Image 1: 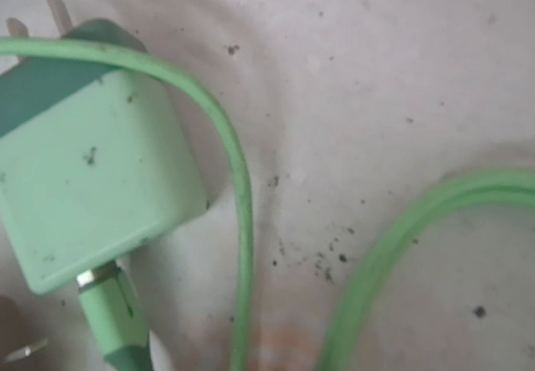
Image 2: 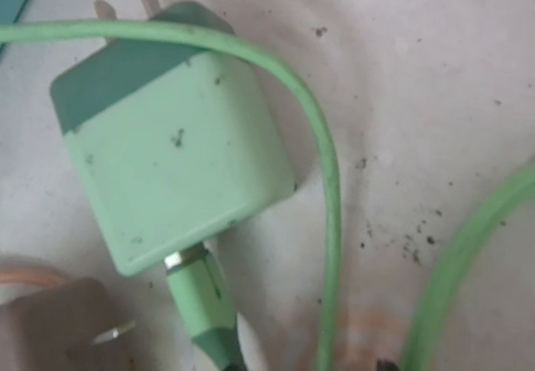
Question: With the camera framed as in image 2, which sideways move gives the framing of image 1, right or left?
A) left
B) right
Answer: B

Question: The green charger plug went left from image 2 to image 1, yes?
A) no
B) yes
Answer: B

